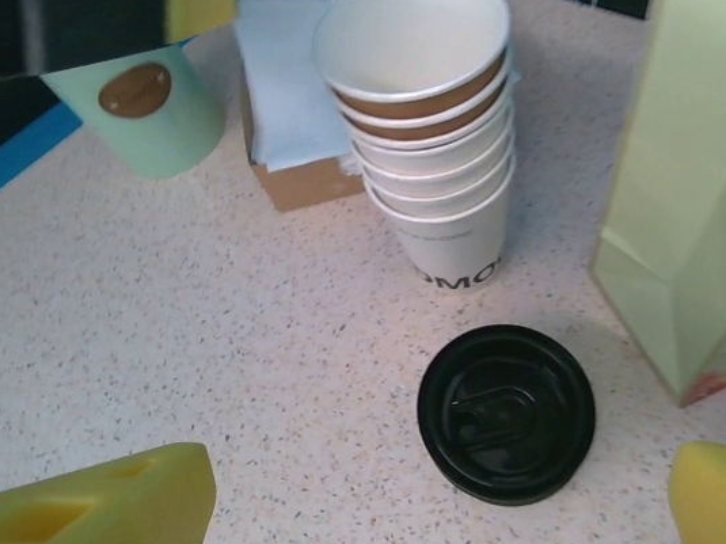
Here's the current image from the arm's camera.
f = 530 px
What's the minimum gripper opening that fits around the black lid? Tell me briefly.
To grasp the black lid, the gripper must open about 93 millimeters.
